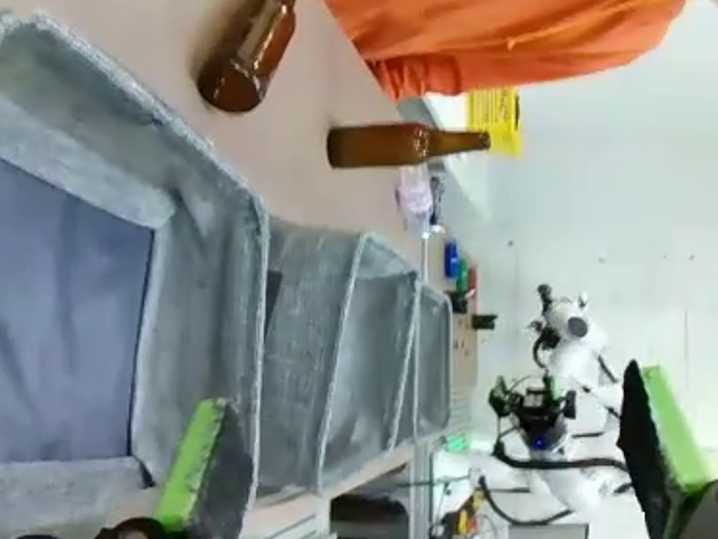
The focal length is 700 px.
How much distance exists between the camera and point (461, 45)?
3.257ft

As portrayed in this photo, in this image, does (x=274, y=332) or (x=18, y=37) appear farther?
(x=274, y=332)

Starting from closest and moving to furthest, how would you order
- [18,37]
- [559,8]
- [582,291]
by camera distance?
[18,37] < [559,8] < [582,291]

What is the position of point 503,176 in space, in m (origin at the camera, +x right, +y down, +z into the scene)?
(0.798, -0.513, 3.774)

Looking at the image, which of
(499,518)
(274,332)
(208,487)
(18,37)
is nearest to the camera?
(208,487)

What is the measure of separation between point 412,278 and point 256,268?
342 millimetres

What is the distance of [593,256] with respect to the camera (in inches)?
139.27

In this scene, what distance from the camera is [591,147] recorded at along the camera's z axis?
11.919 feet

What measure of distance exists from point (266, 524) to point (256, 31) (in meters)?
0.458

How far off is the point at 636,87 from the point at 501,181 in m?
0.925

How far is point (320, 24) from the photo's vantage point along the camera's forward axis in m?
0.796

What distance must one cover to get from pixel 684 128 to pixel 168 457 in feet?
12.111

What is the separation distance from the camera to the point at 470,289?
2868 millimetres

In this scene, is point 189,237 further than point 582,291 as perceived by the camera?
No

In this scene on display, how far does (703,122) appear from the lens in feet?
11.173

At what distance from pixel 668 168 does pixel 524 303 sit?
1.079 metres

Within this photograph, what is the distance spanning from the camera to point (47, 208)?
36.1 centimetres

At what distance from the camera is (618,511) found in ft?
10.640

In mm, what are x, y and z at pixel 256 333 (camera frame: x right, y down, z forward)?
(-69, 44, 468)

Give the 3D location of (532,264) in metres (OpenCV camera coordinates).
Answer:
(0.921, -0.020, 3.638)

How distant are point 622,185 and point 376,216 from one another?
9.547 feet

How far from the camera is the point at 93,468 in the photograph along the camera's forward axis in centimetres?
39.3

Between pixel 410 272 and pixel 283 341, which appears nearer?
pixel 283 341
